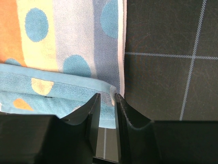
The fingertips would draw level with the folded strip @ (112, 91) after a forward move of 15 mm.
